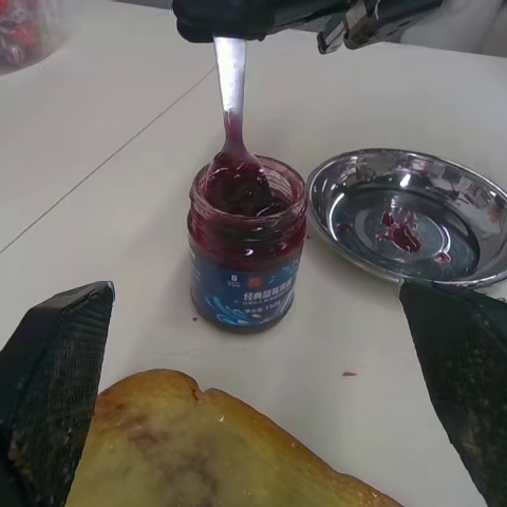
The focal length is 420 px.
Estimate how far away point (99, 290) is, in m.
0.09
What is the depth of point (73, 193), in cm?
32.5
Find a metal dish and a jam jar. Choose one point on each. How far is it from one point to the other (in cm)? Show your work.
Metal dish: pixel (407, 216), depth ≈ 29.7 cm
Jam jar: pixel (245, 242), depth ≈ 18.5 cm
Difference across the image ≈ 12.4 cm
Depth difference = 29.7 - 18.5 = 11.2 cm
Distance = √(difference across the image² + depth difference²) = √(12.4² + 11.2²) = 16.7 cm
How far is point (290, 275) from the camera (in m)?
0.21
